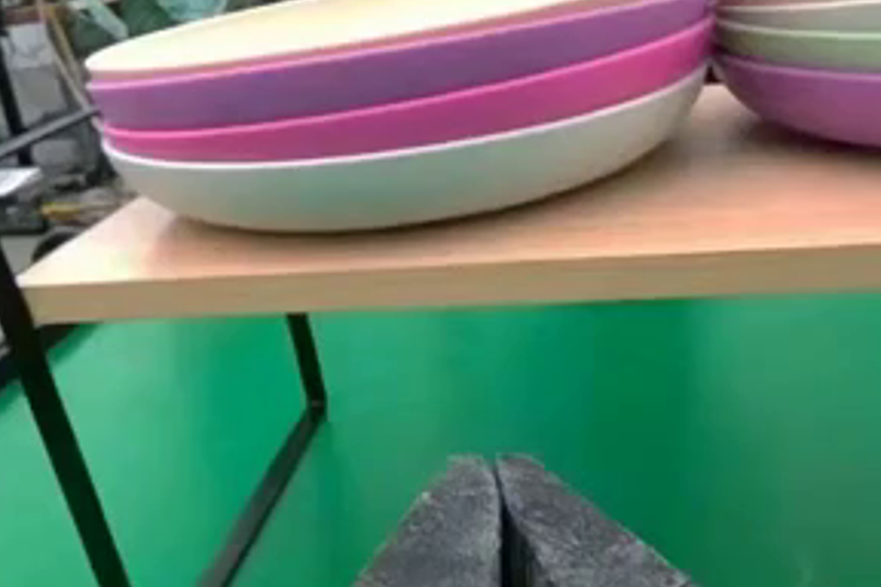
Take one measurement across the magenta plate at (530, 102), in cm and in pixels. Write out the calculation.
Physical span ≈ 16.3 cm
Edges: (141, 157), (705, 59)
Span in pixels = √((705 − 141)² + (157 − 59)²) = 572 px
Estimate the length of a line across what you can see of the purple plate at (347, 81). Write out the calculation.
Physical span ≈ 16.9 cm
Edges: (103, 116), (692, 22)
Span in pixels = √((692 − 103)² + (116 − 22)²) = 596 px
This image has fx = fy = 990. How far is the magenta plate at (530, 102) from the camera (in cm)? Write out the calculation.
Depth = focal length × physical span / span in pixels = 990 × 16.3 / 572 = 28.2 cm
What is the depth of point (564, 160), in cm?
27.1
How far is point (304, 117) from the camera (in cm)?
25.3
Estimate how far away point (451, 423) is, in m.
0.483
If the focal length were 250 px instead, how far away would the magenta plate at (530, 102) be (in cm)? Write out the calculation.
Depth = focal length × physical span / span in pixels = 250 × 16.3 / 572 = 7.1 cm
